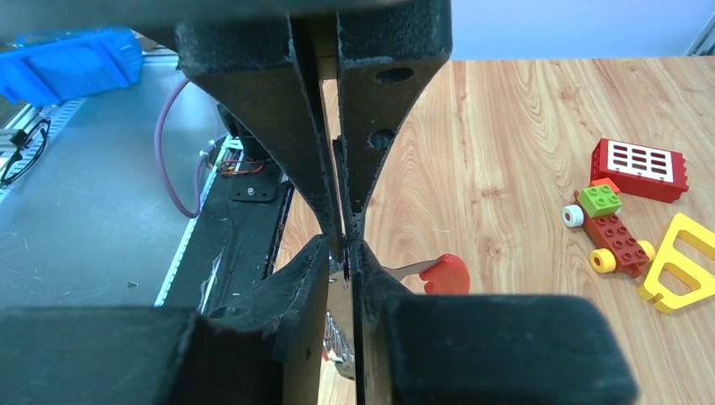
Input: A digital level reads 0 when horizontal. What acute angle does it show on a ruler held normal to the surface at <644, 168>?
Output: about 88 degrees
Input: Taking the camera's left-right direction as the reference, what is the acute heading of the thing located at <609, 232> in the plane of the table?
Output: about 78 degrees
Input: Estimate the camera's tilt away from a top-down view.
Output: about 36 degrees
